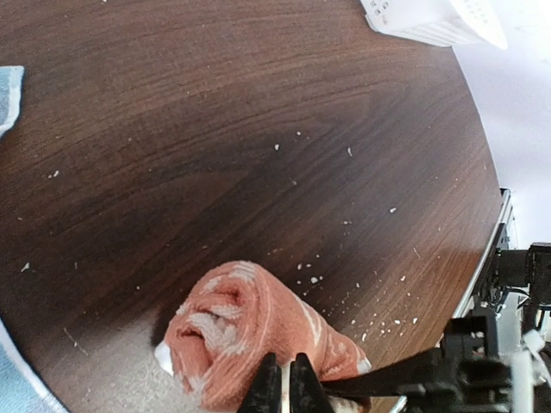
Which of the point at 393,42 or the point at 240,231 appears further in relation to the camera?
the point at 393,42

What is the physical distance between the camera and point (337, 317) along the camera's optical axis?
0.20m

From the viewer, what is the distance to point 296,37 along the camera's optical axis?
199 millimetres

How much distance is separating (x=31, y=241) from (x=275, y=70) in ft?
0.59

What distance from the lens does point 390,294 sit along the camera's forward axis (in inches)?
9.34

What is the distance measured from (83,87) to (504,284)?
0.56 metres

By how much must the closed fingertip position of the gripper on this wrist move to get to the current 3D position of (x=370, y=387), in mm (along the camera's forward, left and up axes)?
(29, -43, -33)

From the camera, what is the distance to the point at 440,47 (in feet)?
1.19

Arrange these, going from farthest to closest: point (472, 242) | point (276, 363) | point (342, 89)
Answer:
point (472, 242), point (342, 89), point (276, 363)

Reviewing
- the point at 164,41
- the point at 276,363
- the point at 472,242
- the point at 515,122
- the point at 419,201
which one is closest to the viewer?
the point at 276,363

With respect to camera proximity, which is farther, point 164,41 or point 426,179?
point 426,179

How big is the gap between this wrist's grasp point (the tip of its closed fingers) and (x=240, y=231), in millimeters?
88

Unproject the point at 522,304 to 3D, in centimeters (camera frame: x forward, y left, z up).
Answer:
(53.3, -60.1, -22.3)

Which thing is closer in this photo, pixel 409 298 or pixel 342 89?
pixel 342 89

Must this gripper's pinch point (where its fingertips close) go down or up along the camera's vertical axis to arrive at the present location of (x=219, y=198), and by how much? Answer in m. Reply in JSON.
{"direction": "up", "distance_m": 0.062}

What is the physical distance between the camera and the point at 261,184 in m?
0.17

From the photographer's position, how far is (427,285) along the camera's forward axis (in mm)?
273

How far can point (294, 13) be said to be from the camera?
199 millimetres

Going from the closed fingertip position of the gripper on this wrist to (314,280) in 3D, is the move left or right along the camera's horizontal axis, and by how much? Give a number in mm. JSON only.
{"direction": "right", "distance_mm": 21}

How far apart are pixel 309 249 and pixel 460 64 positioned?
0.47 metres

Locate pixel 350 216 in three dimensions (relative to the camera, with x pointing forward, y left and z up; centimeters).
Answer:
(21.4, -5.1, -0.1)

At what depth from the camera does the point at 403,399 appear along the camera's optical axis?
0.25m

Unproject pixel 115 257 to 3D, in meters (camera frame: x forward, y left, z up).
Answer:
(0.126, 0.082, -0.021)

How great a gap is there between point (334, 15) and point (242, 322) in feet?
0.88

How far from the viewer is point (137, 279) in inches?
5.17

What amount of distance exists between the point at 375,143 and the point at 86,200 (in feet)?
0.72

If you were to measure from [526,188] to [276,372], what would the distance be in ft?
2.14
